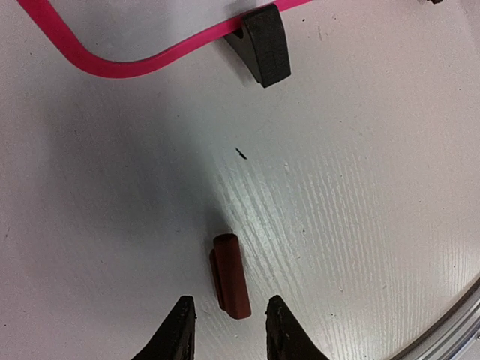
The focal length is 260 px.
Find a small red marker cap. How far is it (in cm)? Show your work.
Pixel: (229, 276)
Edges: (213, 280), (244, 274)
Size in the image = √((244 − 213)² + (280 − 274)²) = 32 px
True size ≈ 1.4 cm
Distance from the camera = focal length × true size ÷ size in the image = 260 × 1.4 ÷ 32 = 11.4 cm
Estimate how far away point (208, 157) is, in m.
0.109
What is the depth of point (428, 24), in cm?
12.4
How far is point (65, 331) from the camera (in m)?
0.105
